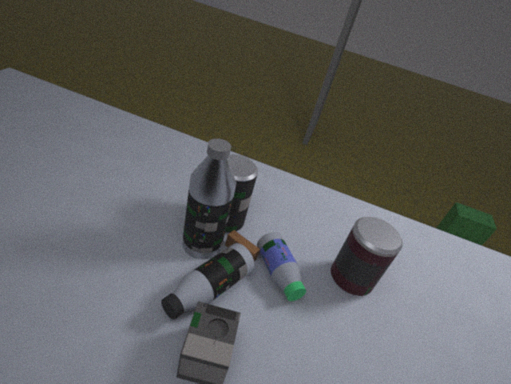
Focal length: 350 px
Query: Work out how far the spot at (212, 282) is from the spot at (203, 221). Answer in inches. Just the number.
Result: 3.4
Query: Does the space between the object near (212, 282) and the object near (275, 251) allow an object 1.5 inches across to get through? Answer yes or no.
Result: No
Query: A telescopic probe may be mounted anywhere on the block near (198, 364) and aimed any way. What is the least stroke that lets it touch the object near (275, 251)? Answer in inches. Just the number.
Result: 3.6
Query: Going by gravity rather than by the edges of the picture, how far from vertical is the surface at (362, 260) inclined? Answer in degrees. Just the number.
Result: 0
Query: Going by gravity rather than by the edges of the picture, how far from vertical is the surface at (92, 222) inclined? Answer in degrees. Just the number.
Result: 90
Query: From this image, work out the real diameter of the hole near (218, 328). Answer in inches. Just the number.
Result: 1.0
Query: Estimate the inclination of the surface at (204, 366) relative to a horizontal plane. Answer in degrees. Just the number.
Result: 90
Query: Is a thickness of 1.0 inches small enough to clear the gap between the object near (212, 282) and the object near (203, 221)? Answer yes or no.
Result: No
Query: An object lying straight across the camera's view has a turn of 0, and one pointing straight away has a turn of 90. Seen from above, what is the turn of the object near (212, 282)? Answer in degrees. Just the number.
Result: 47
